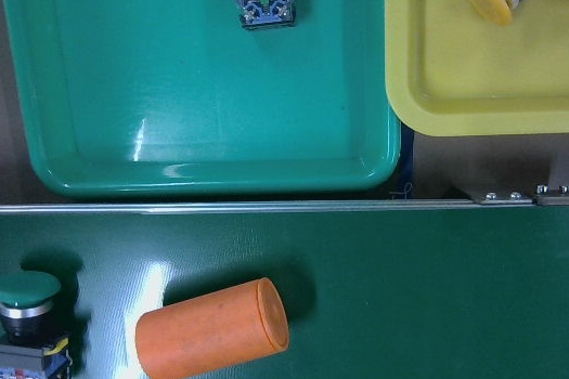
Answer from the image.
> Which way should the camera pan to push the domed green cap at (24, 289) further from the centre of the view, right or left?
Right
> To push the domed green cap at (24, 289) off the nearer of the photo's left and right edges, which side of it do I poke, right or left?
Right
